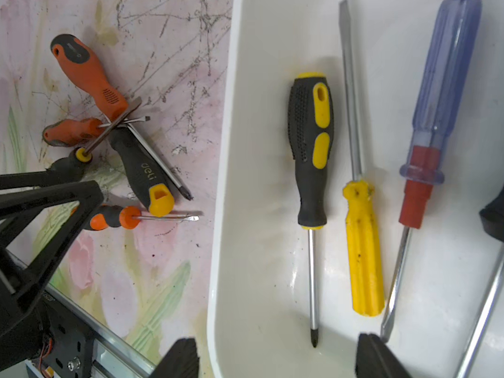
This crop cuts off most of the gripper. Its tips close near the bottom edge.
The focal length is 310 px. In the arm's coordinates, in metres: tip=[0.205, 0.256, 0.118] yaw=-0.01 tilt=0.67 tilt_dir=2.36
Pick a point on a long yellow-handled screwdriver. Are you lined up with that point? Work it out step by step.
Long yellow-handled screwdriver: pixel (363, 245)
Spot straight below the gripper: (356, 272)
Error right in the image ≈ 0.004 m
Error up in the image ≈ 0.014 m
Image right, in the arm's axes = (cos(yaw), sin(yaw)) = (cos(-0.01), sin(-0.01)) = (1.000, -0.010)
Image up, in the arm's axes = (-sin(yaw), cos(yaw)) = (0.010, 1.000)
Move = error right × image right + error up × image up = 0.004 × (1.000, -0.010) + 0.014 × (0.010, 1.000) = (0.004, 0.014) m
Goal = tip + move = (0.205, 0.256) + (0.004, 0.014) = (0.209, 0.270) m
Distance to move = √(0.004² + 0.014²) = 0.015 m
Lined up (within 0.02 m)? 0.015 < 0.02, so yes
